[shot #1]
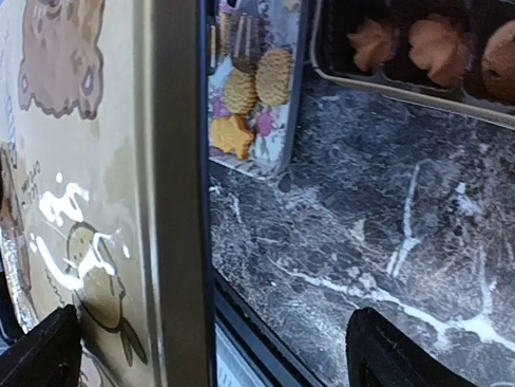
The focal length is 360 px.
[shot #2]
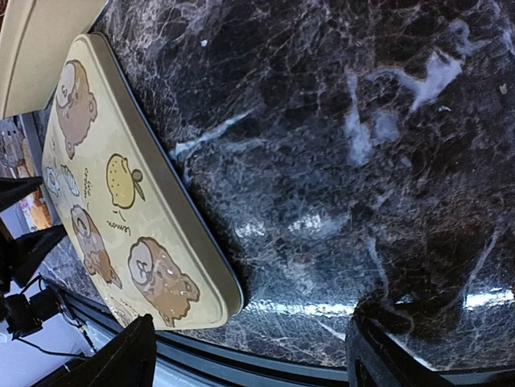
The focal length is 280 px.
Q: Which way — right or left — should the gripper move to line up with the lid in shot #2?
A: Left
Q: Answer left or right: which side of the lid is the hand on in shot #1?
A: Right
